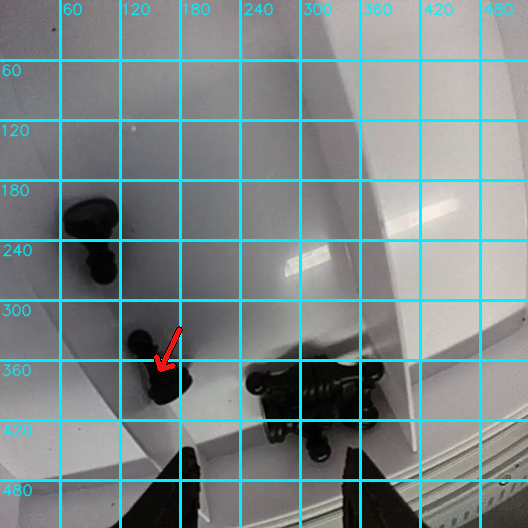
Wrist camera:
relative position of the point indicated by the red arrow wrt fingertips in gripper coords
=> Head 1.4 in to the left, 0.5 in up and 1.1 in forward.
